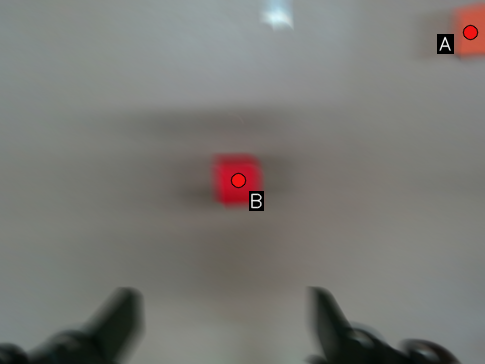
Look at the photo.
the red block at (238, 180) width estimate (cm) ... 4.9
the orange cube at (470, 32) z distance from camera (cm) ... 32.6
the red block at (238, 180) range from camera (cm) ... 34.3
